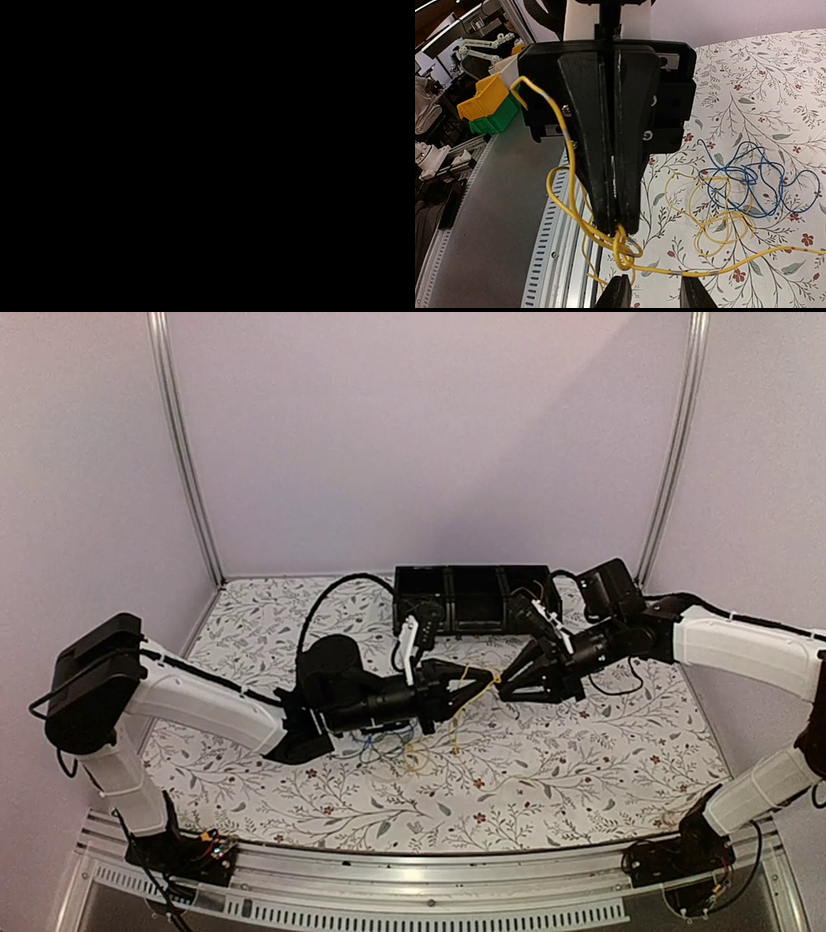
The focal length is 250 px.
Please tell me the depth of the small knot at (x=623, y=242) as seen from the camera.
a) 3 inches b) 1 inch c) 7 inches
a) 3 inches
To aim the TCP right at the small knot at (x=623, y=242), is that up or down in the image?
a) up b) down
a) up
